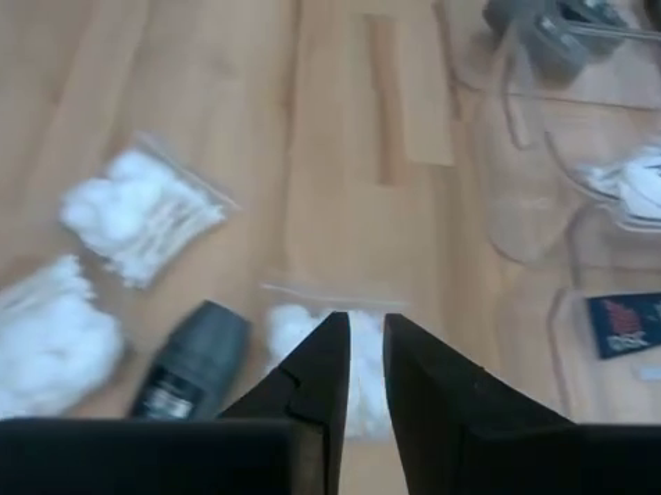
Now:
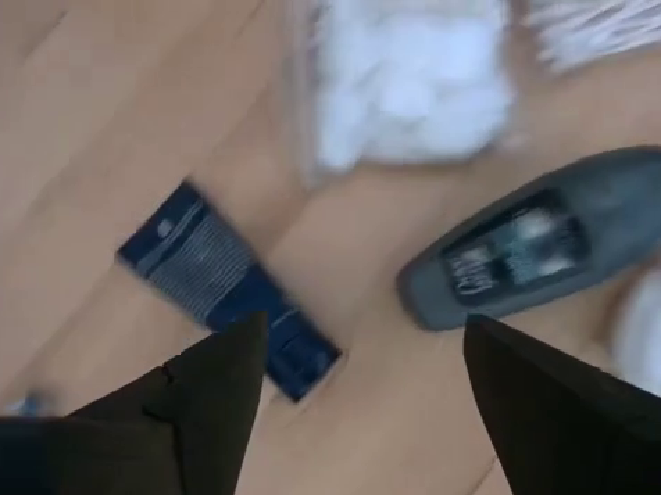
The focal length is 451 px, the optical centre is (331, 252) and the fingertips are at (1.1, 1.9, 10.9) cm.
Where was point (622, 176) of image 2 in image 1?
[193, 334]
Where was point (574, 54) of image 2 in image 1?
[145, 274]
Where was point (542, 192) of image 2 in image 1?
[156, 370]
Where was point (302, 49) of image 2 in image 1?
out of view
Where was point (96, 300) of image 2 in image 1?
out of view
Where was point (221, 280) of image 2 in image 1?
out of view
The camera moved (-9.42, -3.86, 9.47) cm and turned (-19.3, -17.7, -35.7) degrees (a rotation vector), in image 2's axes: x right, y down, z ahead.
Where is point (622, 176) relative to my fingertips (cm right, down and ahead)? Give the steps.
Match in image 1: (193, 334)
Lens distortion: small
Corrected for the turn = (193, 334) rotated by (19.3, 17.7, 35.7) degrees = (353, 137)
Disparity in x = 353 - 622 = -269 px
Pixels from centre = 353 - 331 = 22 px
Depth = (focal length * move right - pixels from centre * move ahead) / disparity = (451 * (-9.42) - 22 * 9.47) / (-269) = (-4248.42 - 208.34) / (-269) = -4456.76 / (-269) = 16.6 cm
Right of the camera = (x - centre x) * depth / focal length = (622 - 331) * 16.6 / 451 = 10.7 cm
Down from the camera = (y - centre y) * depth / focal length = (176 - 252) * 16.6 / 451 = -2.8 cm
From the fingertips = (right, down, depth) - fingertips = (10.7, -2.8, 16.6) - (1.1, 1.9, 10.9) = (9.6, -4.7, 5.7) cm
Would closing now pinch that exact spot? no
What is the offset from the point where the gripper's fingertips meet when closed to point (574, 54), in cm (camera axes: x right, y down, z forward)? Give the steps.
Match in image 1: (145, 274)
Lens distortion: small
Corrected for the turn = (145, 274) rotated by (19.3, 17.7, 35.7) degrees = (347, 58)
Disparity in x = 347 - 574 = -227 px
Pixels from centre = 347 - 331 = 16 px
Depth = (focal length * move right - pixels from centre * move ahead) / disparity = (451 * (-9.42) - 16 * 9.47) / (-227) = (-4248.42 - 151.52) / (-227) = -4399.94 / (-227) = 19.4 cm
Right of the camera = (x - centre x) * depth / focal length = (574 - 331) * 19.4 / 451 = 10.5 cm
Down from the camera = (y - centre y) * depth / focal length = (54 - 252) * 19.4 / 451 = -8.5 cm
From the fingertips = (right, down, depth) - fingertips = (10.5, -8.5, 19.4) - (1.1, 1.9, 10.9) = (9.4, -10.4, 8.5) cm
Would closing now pinch that exact spot? no
